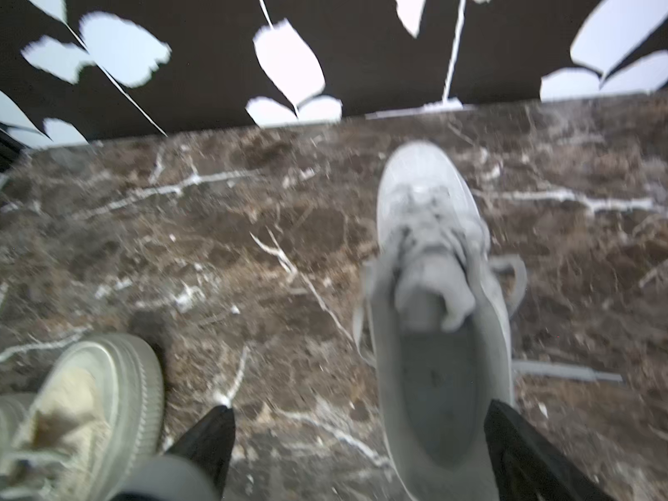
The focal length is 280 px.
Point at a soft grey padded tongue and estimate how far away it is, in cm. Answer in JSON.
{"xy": [430, 279], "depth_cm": 14.7}
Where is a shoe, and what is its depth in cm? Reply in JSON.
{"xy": [88, 432], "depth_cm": 21.9}
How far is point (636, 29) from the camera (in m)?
0.29
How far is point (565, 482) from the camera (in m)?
0.06
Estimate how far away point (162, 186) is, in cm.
38.9
